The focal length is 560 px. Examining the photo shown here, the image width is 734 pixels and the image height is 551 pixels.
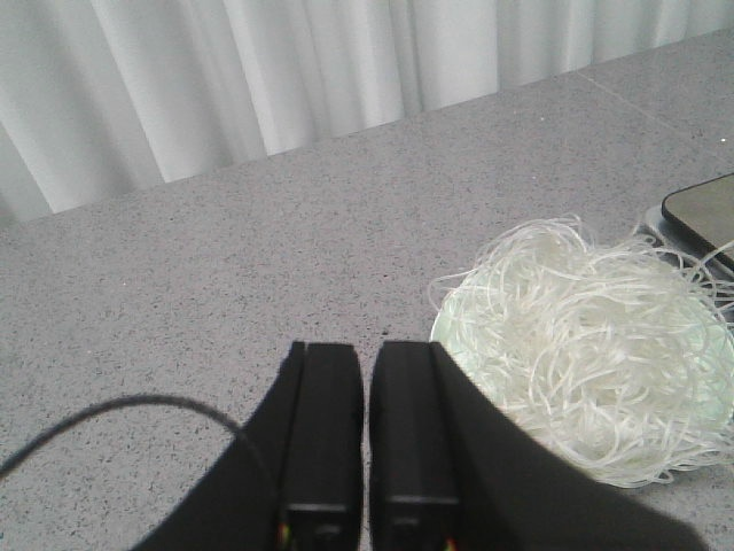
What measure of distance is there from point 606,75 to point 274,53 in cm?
40.5

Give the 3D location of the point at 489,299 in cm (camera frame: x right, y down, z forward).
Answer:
(7.7, 3.1, 35.7)

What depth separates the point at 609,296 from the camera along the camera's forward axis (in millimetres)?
312

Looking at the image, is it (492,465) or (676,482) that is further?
(676,482)

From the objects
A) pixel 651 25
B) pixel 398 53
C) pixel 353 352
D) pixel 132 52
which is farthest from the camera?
pixel 651 25

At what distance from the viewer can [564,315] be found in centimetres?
31.6

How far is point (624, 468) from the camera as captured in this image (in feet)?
0.91

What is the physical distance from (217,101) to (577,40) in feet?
1.49

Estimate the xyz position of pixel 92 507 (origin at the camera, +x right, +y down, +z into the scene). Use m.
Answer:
(-0.173, 0.161, 0.355)

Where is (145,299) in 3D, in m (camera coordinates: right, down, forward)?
(-0.201, 0.044, 0.509)

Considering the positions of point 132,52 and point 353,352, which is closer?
point 353,352

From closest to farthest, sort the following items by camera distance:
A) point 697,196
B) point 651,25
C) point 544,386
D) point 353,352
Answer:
point 353,352 < point 544,386 < point 697,196 < point 651,25

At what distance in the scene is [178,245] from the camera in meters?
0.57

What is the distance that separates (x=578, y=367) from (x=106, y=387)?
13.46 inches

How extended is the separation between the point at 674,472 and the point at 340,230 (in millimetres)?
333

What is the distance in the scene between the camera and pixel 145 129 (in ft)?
2.09

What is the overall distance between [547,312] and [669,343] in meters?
0.06

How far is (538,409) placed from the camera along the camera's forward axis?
305 millimetres

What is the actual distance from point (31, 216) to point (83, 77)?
0.18 meters

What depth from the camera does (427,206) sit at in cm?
54.7

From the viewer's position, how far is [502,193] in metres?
0.54

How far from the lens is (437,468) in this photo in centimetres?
8.1

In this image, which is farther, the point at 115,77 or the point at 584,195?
the point at 115,77
